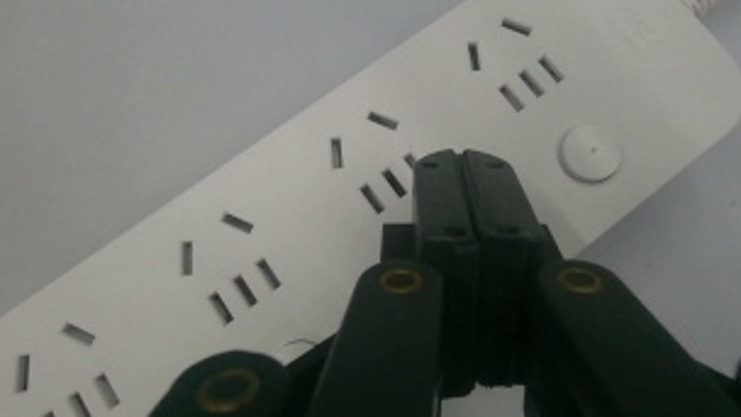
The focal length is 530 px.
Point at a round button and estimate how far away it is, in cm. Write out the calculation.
Position in the image: (591, 152)
Edge pixels: (559, 153), (620, 153)
Size in the image = 620 − 559 = 61 px
True size ≈ 1.4 cm
Distance from the camera = focal length × true size / size in the image = 530 × 1.4 / 61 = 12.2 cm
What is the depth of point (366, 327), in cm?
6.2
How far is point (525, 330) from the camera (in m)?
0.075
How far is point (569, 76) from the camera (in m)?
0.133
